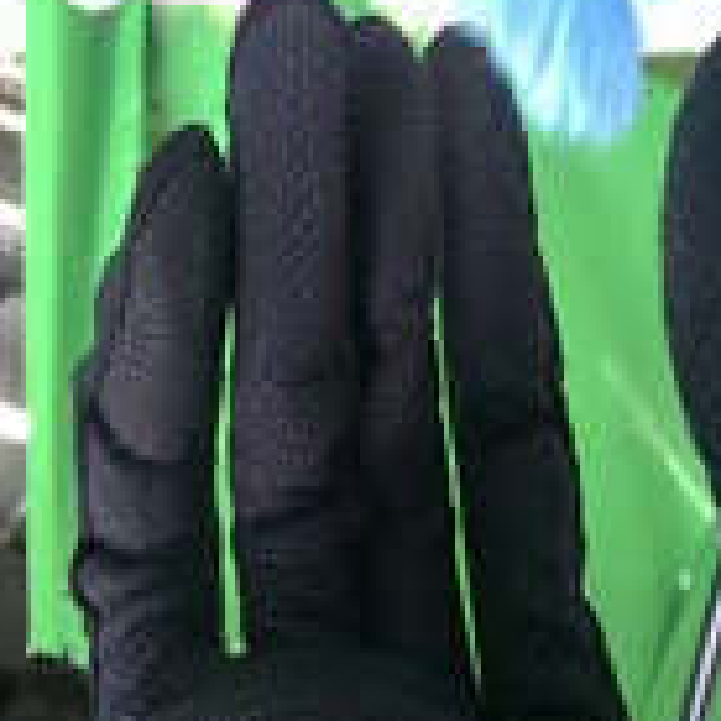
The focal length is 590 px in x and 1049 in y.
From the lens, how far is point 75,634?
1.422m

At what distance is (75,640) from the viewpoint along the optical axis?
142.5 cm

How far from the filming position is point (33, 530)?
137.5 centimetres

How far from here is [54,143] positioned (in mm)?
1221

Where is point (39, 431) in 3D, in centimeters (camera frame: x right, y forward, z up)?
(-72.6, 133.7, -8.9)

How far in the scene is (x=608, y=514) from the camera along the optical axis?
4.134 feet

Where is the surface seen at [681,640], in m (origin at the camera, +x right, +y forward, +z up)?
(0.729, 1.332, -0.356)

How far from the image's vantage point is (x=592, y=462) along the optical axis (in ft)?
4.060

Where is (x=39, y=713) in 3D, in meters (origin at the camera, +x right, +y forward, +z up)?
(-1.270, 2.351, -0.784)

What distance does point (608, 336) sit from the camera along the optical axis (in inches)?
46.93

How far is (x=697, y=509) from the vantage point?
1.285 metres

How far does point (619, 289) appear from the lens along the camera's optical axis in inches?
46.30
